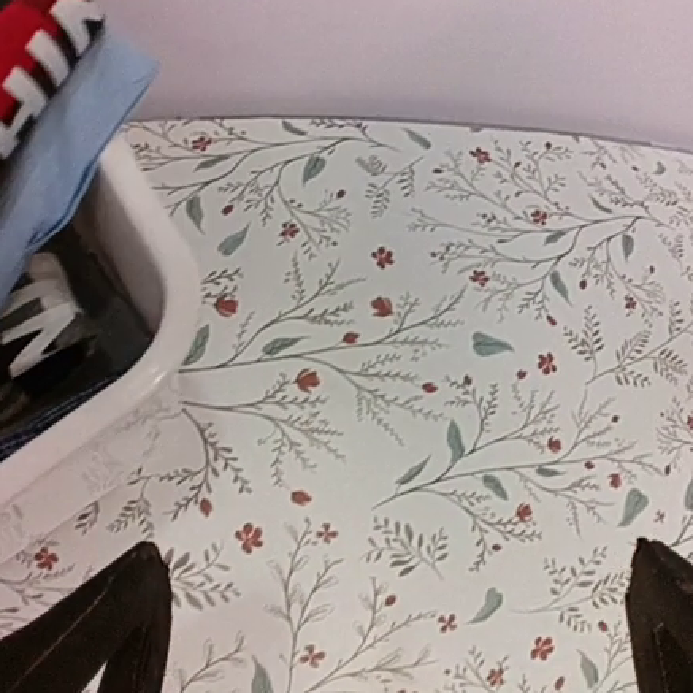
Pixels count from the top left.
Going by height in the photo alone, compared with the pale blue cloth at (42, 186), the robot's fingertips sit lower.
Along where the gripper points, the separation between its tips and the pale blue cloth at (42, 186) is 11.1 centimetres.
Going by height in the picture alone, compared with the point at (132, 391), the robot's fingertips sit lower.
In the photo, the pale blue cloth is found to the left of the gripper.
